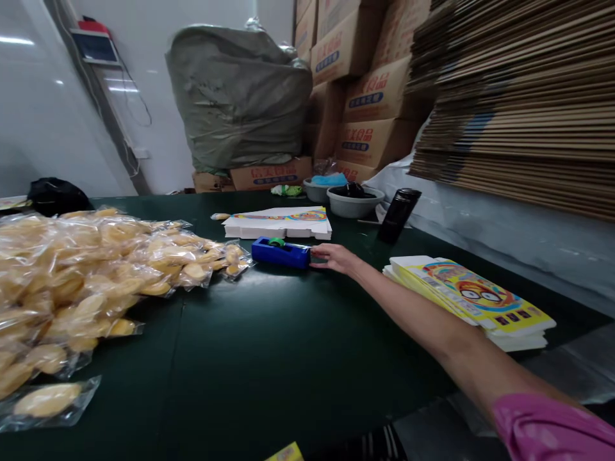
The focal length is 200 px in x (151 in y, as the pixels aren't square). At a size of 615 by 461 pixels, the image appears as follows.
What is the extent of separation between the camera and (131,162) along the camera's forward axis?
1.515 m

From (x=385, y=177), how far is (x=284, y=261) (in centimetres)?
67.9

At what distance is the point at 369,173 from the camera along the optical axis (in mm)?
945

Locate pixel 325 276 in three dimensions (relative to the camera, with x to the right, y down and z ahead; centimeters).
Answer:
(4.2, 14.6, 48.3)

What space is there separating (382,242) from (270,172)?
810 millimetres

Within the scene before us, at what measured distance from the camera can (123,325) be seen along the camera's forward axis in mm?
304

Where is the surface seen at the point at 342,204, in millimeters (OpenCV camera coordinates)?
(134, -135, 813)

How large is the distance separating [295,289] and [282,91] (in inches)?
40.66

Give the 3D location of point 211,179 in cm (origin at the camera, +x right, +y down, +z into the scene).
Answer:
(-70.1, -49.4, 139.0)

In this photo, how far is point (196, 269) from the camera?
15.87 inches

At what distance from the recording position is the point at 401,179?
2.690 feet

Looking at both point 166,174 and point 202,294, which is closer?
point 202,294

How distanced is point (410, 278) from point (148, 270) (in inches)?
20.92

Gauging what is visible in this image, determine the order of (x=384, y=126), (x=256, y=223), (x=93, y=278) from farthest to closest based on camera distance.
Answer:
(x=384, y=126) → (x=256, y=223) → (x=93, y=278)

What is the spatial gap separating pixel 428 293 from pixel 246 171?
1068 millimetres

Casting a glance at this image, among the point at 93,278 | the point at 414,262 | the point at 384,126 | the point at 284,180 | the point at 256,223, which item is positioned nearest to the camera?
the point at 93,278

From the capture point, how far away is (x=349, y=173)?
1.052m

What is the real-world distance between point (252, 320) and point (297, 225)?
0.390m

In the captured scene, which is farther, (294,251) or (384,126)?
(384,126)

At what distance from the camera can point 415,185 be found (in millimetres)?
772

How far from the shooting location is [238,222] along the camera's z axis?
2.172ft

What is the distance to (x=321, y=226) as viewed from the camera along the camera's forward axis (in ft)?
2.160

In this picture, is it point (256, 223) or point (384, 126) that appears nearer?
point (256, 223)
